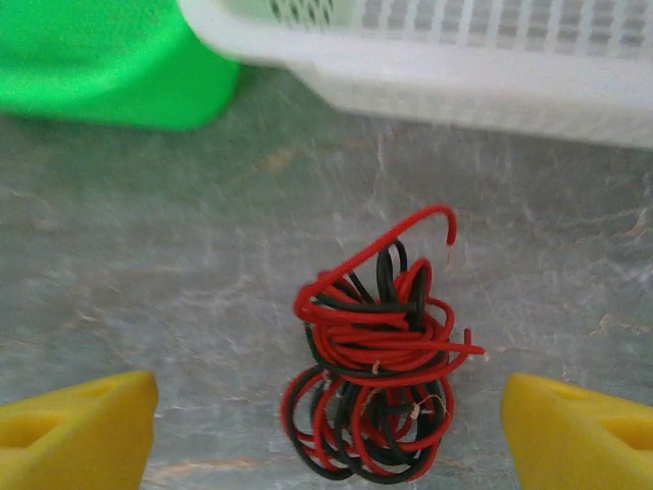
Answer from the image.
(1) State the lateral offset of the white basket seen at x=459, y=71 with respect to the gripper tips. Tell me briefly.
Solution: Around 3.8 cm right.
(2) distance camera the white basket seen at x=459, y=71
Tell me briefly.
Solution: Close to 11.9 cm.
(3) Would you say the end effector should go up or down, in its camera view, to point directly at the white basket seen at x=459, y=71? Tell me briefly.
Solution: Move up in the image.
